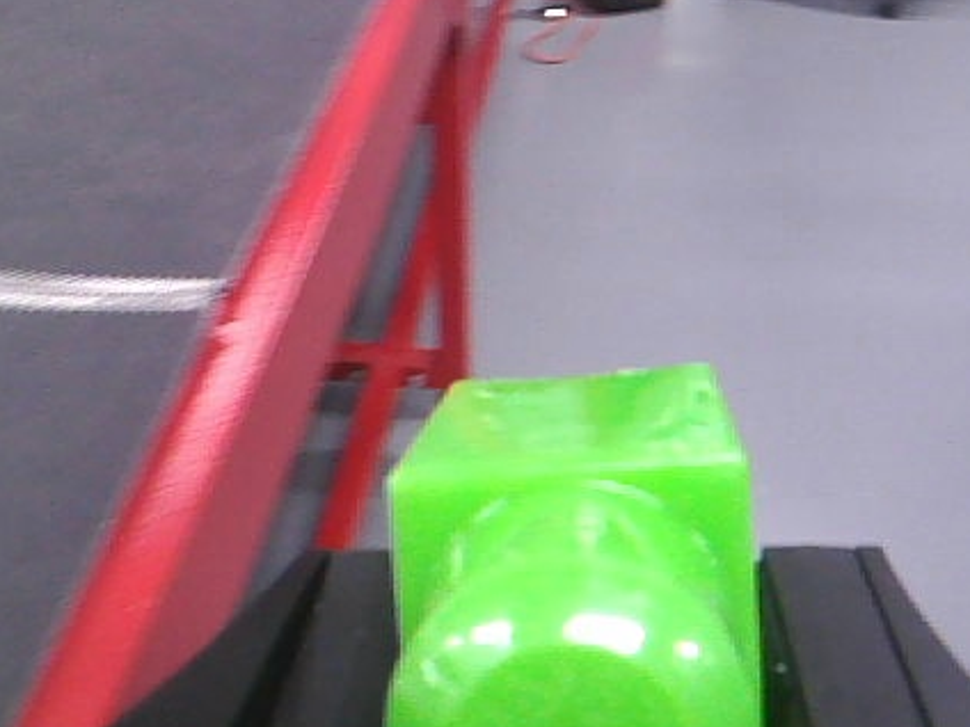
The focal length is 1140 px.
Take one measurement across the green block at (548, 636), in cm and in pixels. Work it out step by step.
Real span ≈ 3.1 cm
Opposite edges: (404, 642), (759, 629)
Span in the image = √((759 - 404)² + (642 - 629)²) = 355 px
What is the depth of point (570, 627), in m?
0.085
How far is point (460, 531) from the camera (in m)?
0.102
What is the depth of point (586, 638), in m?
0.084
